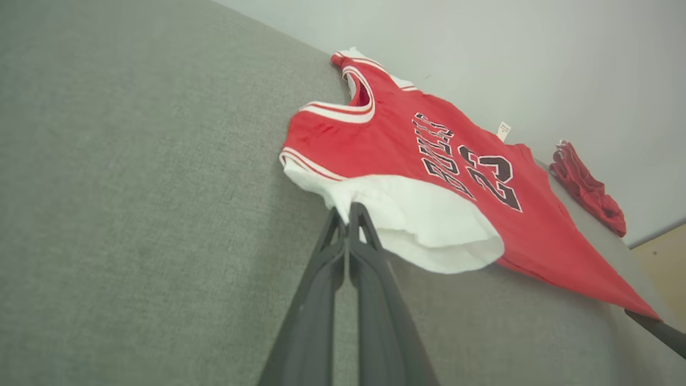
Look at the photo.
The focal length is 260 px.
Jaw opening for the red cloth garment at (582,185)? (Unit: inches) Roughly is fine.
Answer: 2 inches
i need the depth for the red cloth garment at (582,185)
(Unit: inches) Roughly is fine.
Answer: 19 inches
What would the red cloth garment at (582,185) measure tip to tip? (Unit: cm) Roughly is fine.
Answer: 21 centimeters
